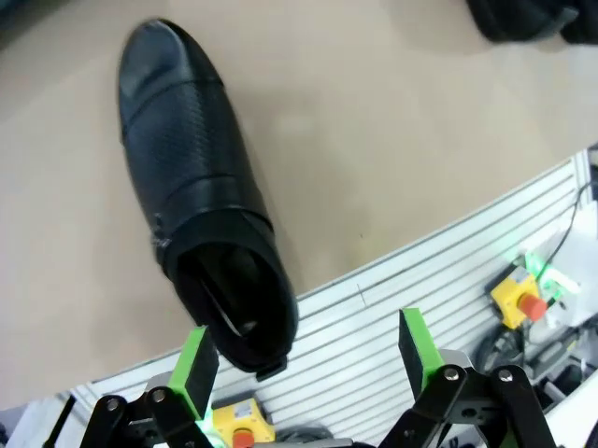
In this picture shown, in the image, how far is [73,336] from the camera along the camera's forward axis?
10.96 inches

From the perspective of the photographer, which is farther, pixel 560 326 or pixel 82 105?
pixel 560 326

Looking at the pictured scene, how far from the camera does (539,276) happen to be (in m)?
0.502

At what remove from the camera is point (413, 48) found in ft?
0.848

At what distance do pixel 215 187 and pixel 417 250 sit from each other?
0.357 metres

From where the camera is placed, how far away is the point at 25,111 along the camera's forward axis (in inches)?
8.43

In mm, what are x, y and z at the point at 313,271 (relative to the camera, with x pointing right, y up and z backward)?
(11, -36, -300)

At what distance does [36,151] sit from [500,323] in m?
0.727

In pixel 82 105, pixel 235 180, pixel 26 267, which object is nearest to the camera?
pixel 235 180

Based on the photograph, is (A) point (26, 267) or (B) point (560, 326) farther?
(B) point (560, 326)

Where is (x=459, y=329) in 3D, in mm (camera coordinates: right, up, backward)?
(275, -171, -529)

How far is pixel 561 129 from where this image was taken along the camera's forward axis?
0.307m

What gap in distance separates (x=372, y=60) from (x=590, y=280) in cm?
50.9

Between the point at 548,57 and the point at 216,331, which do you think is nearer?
the point at 216,331

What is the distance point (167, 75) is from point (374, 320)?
427 mm

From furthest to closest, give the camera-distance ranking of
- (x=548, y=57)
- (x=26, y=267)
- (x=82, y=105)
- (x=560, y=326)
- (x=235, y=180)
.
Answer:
(x=560, y=326) → (x=548, y=57) → (x=26, y=267) → (x=82, y=105) → (x=235, y=180)

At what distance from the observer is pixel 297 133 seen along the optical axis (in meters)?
0.265

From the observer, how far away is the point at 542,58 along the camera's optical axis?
0.279 meters

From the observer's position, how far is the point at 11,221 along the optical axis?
237mm

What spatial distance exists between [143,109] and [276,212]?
0.438 feet

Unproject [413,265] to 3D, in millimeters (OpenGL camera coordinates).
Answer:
(164, -51, -476)

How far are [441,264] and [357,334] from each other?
0.167 m

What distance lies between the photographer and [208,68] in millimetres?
214
